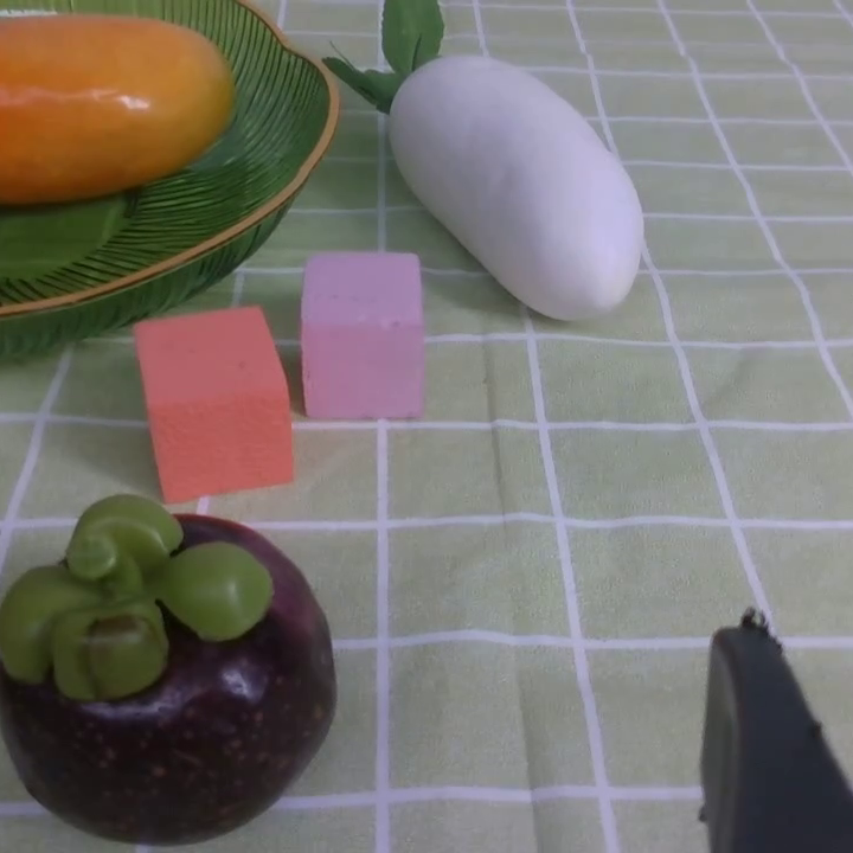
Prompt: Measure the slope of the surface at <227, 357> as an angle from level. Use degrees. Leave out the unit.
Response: 3

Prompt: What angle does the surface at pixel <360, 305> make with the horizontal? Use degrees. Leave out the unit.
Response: 7

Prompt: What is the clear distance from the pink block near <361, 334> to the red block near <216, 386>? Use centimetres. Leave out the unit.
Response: 1.0

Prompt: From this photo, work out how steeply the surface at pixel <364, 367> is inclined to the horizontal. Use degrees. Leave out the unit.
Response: 89

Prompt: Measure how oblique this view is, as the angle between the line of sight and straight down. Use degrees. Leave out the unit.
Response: 47

